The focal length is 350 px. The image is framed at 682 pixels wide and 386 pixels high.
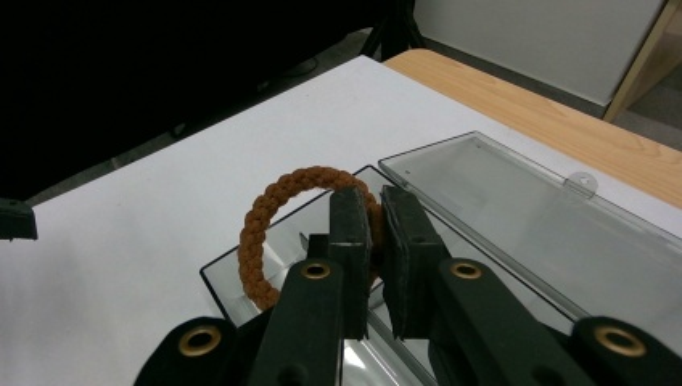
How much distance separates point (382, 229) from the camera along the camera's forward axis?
3.65 inches

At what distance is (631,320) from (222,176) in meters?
0.300

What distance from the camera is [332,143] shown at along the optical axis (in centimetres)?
32.0

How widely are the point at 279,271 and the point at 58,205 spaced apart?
21.9 cm

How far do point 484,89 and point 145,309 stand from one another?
0.387 meters

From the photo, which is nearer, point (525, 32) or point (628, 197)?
point (628, 197)

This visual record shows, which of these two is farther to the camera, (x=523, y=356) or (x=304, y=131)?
(x=304, y=131)

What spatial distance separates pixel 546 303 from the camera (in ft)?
0.538

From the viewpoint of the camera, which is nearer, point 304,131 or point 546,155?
point 546,155

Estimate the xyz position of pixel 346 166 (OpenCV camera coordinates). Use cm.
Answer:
(0.5, -2.2, 29.9)

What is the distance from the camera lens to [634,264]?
0.703 feet

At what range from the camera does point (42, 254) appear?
10.34 inches

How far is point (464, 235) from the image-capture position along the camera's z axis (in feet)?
0.627

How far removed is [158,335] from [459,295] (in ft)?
0.696

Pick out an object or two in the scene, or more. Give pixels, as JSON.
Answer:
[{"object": "brown braided bracelet", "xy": [274, 217]}]

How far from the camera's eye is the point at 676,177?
0.284 meters

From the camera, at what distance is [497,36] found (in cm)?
133.3

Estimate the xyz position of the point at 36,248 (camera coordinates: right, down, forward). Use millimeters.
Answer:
(-234, 43, 267)
